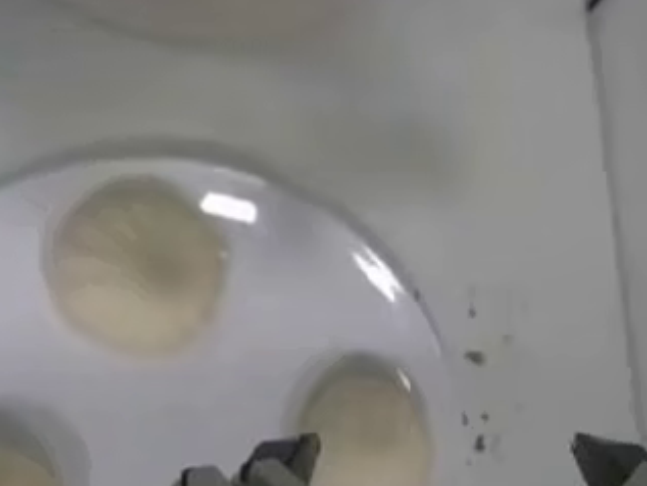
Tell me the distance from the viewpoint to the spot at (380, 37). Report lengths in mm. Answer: Approximately 459 mm.
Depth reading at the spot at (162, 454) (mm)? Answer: Looks like 340 mm.
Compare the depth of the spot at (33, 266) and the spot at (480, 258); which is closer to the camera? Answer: It's the spot at (33, 266).
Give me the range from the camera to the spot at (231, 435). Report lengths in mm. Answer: The depth is 355 mm.
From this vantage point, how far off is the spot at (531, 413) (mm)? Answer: 435 mm.
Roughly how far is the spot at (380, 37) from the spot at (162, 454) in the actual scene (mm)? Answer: 296 mm or so.
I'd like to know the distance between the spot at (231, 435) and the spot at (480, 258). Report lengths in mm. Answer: I get 203 mm.
